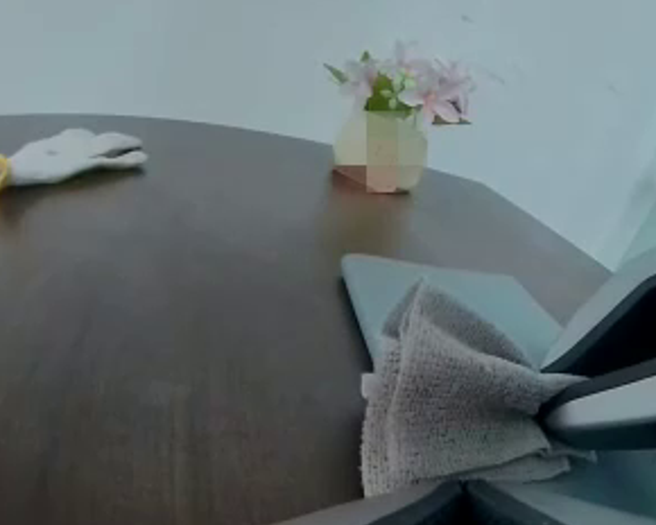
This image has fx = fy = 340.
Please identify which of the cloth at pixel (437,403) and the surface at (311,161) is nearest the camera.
Should be the cloth at pixel (437,403).
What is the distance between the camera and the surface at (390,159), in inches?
Around 18.0 in.
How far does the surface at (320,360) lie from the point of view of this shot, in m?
The camera is 0.169 m from the surface at (320,360).
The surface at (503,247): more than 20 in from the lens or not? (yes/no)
No
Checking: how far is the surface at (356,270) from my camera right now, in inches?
Estimated at 9.0 in.
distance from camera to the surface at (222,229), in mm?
Close to 279 mm.
